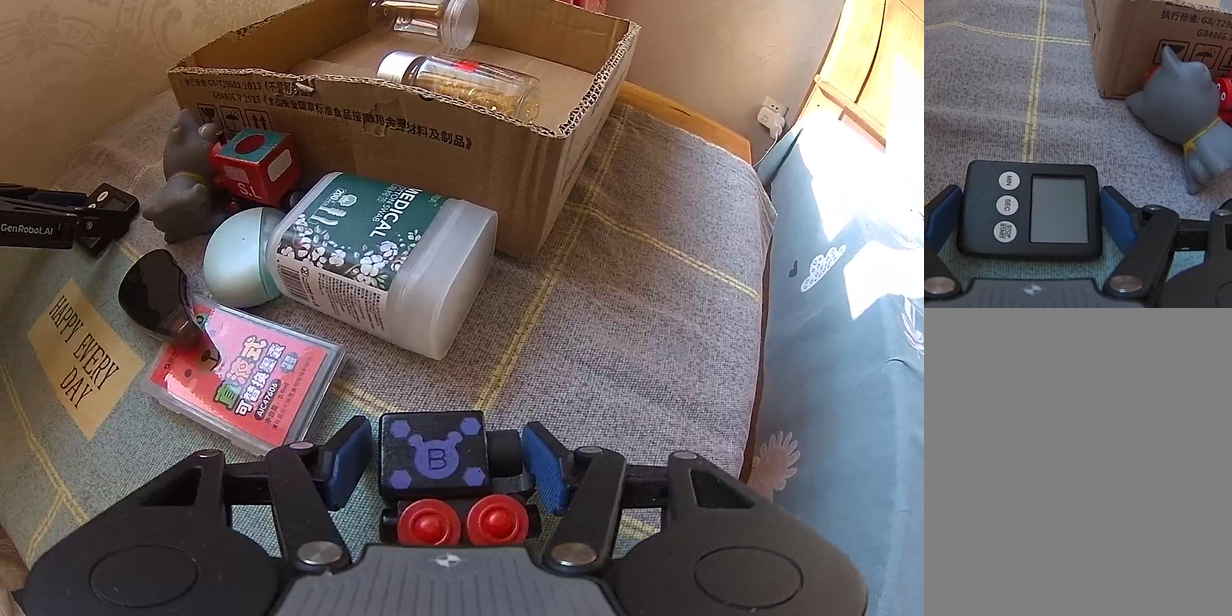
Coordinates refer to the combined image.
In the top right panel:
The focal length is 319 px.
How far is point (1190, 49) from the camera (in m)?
0.17
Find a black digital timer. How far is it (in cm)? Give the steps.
Pixel: (1030, 210)
Opposite edges: (961, 207), (1100, 214)
Apparent size = sqrt((1100 - 961)**2 + (214 - 207)**2) = 139 px
True size ~ 6.3 cm
Depth = focal length * true size / apparent size = 319 * 6.3 / 139 = 14.5 cm
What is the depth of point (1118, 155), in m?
0.18
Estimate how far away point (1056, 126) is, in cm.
18.8
